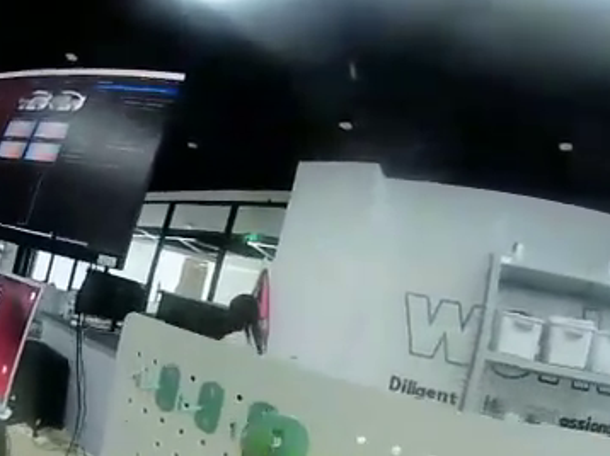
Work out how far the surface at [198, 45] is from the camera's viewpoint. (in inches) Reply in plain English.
The surface at [198, 45] is at a depth of 89.1 inches.

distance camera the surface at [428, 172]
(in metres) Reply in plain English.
Relative to the camera, the surface at [428, 172] sits at a depth of 2.931 metres.

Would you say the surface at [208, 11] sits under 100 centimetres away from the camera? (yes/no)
No.

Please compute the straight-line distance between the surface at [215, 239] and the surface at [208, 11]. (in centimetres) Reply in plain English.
Measured point to point, the surface at [215, 239] and the surface at [208, 11] are 279.6 centimetres apart.

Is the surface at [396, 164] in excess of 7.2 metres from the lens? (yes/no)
No.

